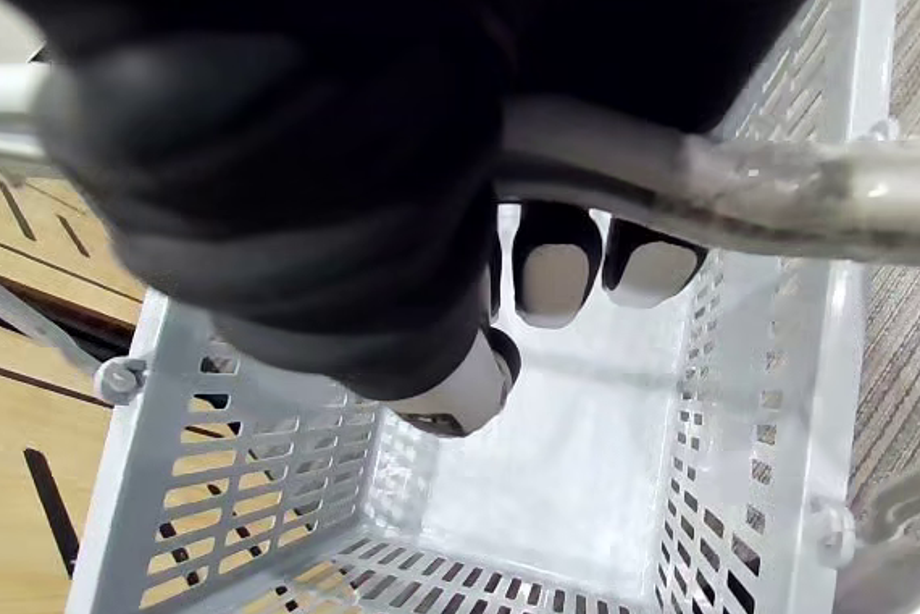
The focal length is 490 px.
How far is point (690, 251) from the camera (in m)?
0.089
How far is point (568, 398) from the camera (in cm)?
33.4
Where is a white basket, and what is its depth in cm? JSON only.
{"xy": [614, 534], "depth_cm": 32.1}
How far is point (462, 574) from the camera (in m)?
0.297
